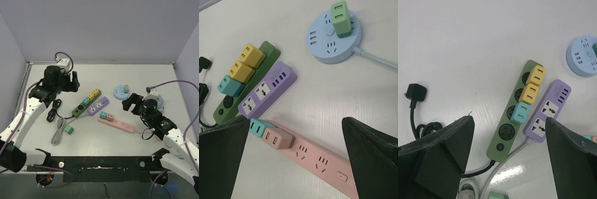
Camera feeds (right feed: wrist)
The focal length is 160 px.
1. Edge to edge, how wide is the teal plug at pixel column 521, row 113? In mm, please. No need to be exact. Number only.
30
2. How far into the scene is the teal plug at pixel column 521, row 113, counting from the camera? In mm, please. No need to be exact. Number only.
323
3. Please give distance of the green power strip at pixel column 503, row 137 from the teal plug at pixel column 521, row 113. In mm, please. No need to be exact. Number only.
75
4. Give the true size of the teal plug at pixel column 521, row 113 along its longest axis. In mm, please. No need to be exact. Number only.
44
